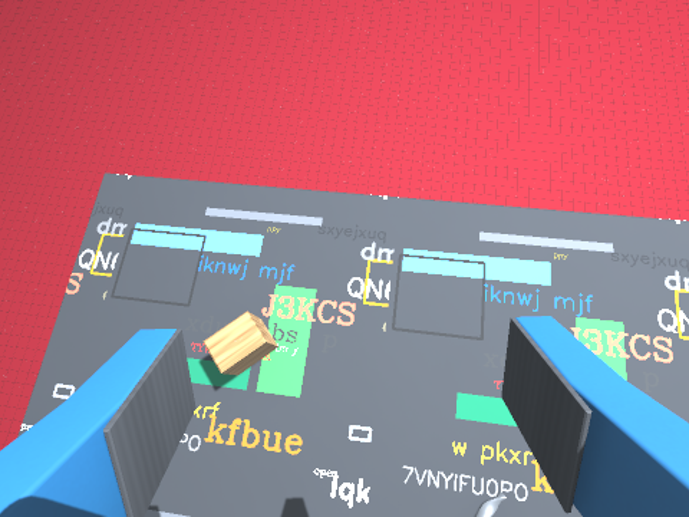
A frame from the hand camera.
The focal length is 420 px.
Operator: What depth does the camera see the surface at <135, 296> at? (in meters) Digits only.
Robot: 0.385
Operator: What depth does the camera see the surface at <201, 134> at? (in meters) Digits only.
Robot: 1.155
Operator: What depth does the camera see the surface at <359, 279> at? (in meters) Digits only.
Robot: 0.370
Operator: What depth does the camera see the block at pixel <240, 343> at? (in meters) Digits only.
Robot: 0.321
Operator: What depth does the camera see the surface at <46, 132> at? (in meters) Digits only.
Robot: 1.205
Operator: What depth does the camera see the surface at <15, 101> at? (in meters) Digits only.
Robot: 1.250
